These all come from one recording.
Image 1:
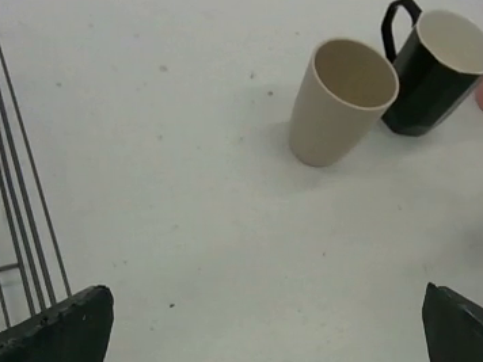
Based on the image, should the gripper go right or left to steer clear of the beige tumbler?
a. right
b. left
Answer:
b
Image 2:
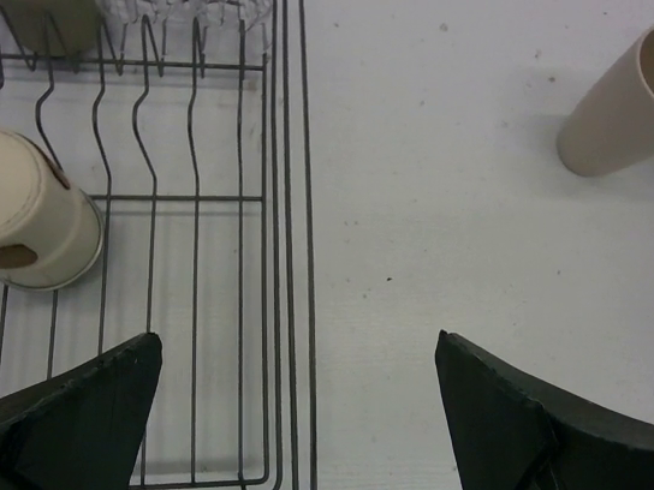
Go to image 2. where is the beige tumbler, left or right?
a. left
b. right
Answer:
b
